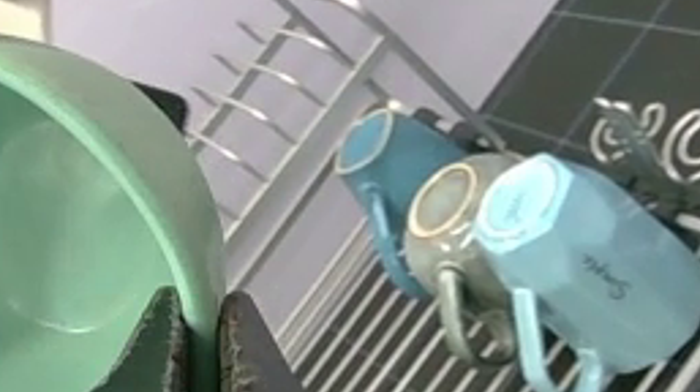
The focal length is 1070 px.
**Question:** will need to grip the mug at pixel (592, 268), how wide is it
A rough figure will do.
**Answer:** ~12 centimetres.

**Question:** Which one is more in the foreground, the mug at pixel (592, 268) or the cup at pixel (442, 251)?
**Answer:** The mug.

